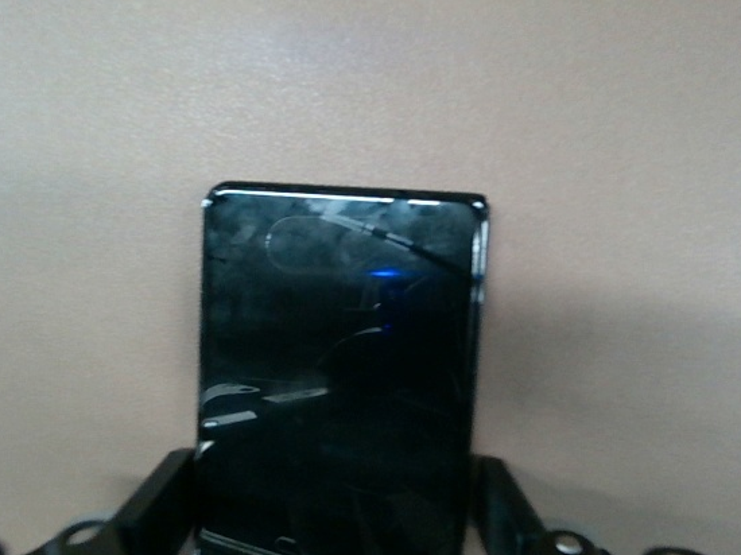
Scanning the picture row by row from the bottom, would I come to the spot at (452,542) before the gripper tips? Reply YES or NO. YES.
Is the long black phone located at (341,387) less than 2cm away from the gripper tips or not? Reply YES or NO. NO.
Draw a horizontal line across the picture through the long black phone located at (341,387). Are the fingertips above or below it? Below.
